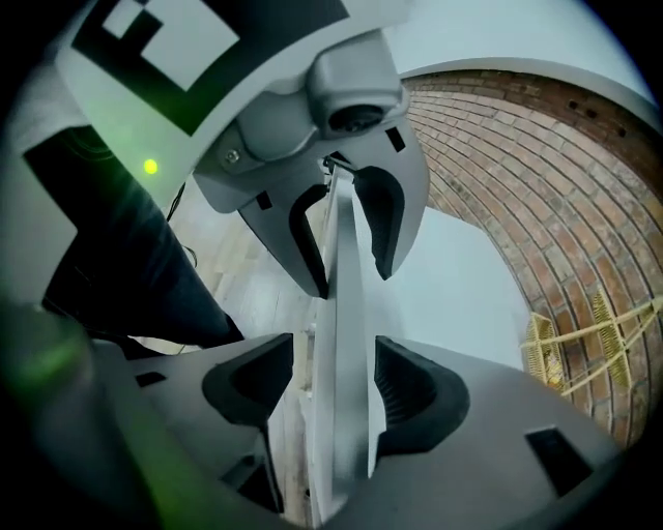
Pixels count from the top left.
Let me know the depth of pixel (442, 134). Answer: 67.2 cm.
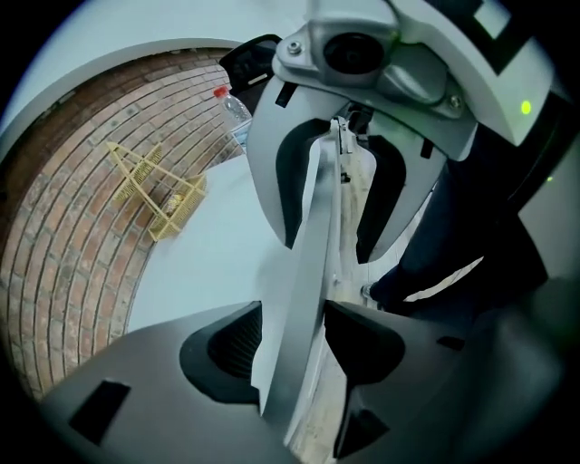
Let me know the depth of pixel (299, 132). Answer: 7.7 cm.
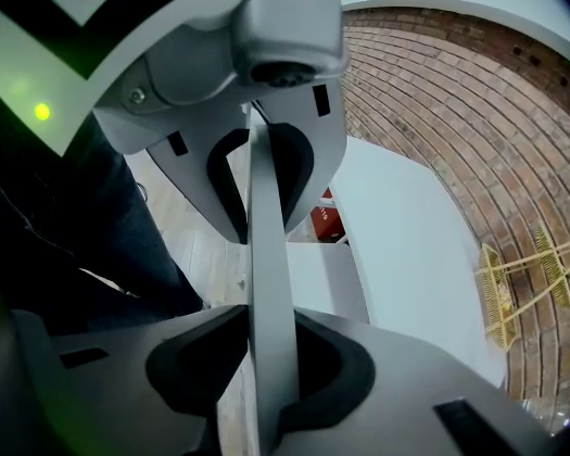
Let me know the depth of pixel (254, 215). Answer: 9.8 cm.
